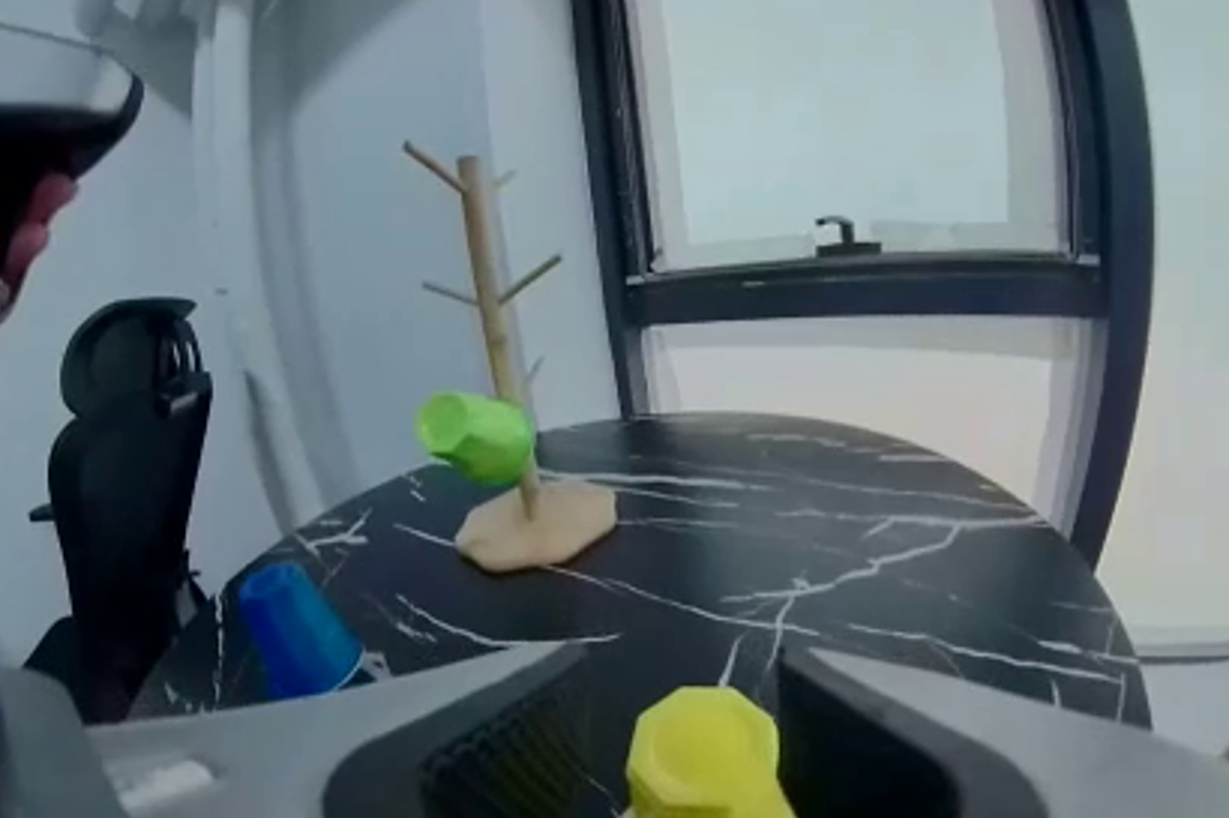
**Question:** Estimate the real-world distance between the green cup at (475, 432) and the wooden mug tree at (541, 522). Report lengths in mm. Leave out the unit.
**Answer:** 139

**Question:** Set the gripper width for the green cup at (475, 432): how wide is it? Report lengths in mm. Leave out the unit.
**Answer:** 87

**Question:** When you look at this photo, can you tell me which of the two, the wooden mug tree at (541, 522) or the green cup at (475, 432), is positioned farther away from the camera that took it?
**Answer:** wooden mug tree

